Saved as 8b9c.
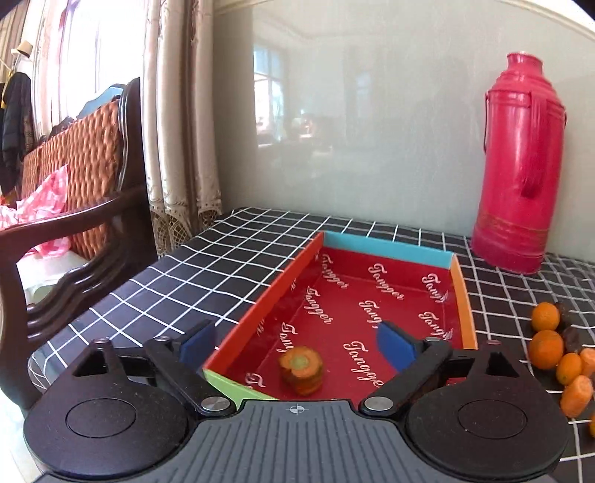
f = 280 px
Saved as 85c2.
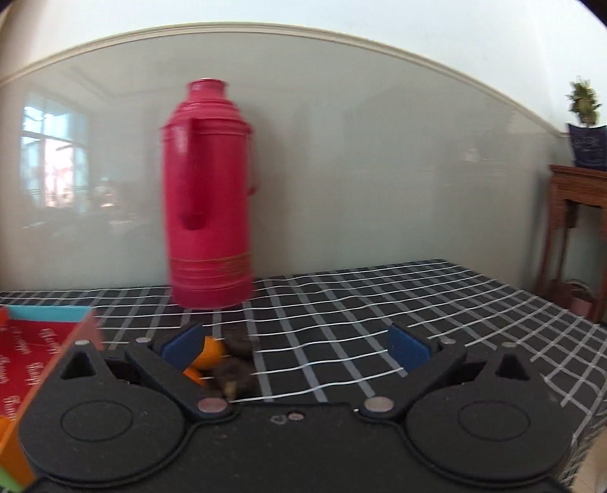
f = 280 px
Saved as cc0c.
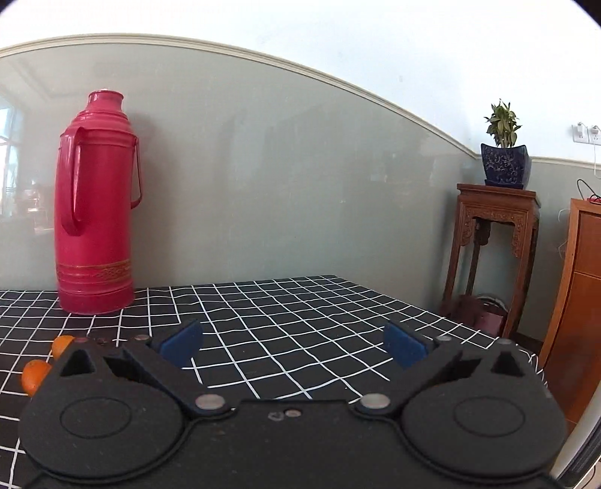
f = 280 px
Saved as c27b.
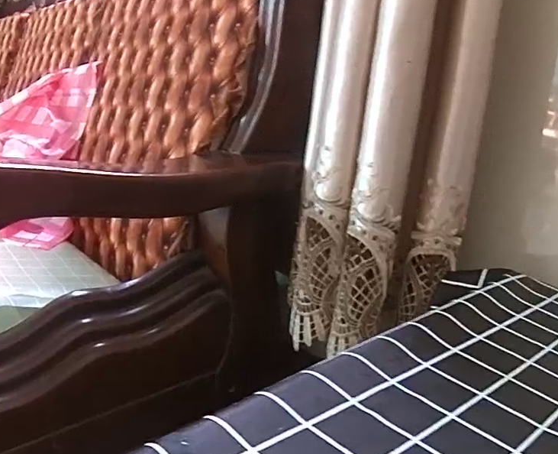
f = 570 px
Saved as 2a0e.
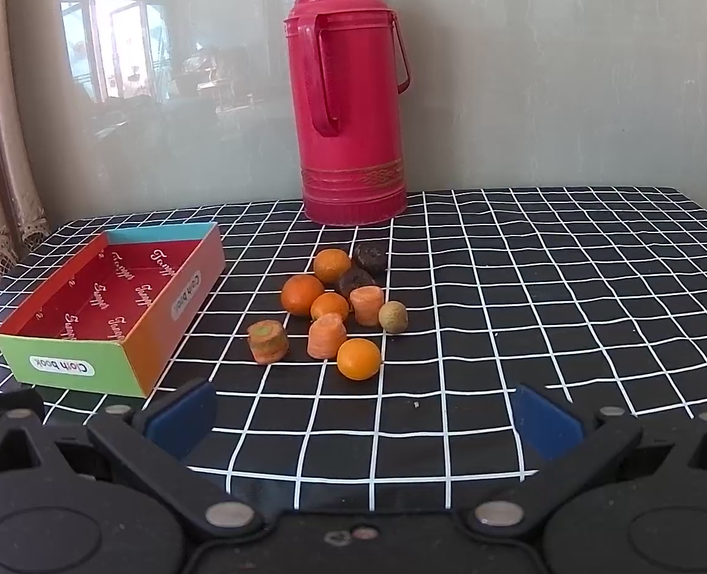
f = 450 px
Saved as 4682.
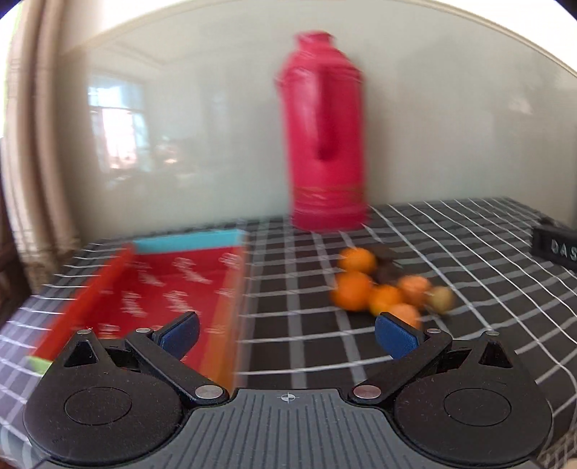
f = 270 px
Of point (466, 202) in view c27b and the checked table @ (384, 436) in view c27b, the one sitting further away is point (466, 202) in view c27b.
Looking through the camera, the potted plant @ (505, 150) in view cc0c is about twenty-eight inches away.
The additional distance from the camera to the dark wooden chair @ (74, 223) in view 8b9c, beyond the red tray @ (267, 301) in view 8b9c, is nine inches.
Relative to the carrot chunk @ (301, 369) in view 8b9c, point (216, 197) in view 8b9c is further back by seventeen inches.
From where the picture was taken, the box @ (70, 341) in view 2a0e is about twelve inches away.
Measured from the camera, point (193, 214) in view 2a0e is twenty-seven inches away.
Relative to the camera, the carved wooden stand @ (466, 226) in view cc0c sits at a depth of thirty-four inches.
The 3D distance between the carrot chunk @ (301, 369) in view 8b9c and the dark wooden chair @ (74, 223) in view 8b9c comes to twenty-two inches.
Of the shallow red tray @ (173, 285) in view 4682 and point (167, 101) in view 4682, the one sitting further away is point (167, 101) in view 4682.
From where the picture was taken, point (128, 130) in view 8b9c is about twenty-two inches away.
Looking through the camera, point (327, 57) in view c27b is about twenty-four inches away.
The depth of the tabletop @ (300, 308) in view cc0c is nineteen inches.
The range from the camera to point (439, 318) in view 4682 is nine inches.
